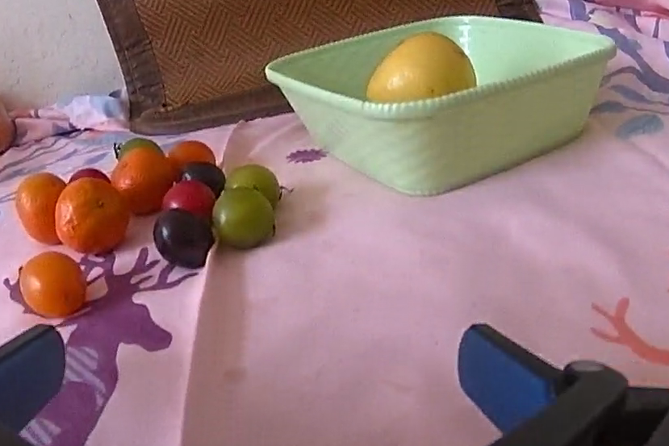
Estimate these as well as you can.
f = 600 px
Q1. Hey, how wide's the big orange seen at column 91, row 220?
A: 2.6 inches
B: 1.5 inches
A1. B

Q2. Let me know the depth of the green basket.
A: 5.8 inches
B: 10.2 inches
A2. B

